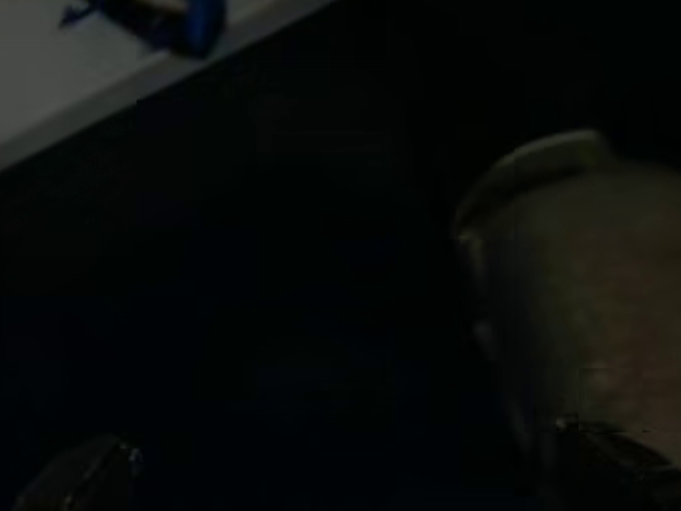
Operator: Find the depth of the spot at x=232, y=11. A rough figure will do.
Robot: 33 cm
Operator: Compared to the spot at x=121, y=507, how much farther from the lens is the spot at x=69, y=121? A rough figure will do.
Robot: 23 cm
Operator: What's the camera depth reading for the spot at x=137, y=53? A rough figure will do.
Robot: 33 cm
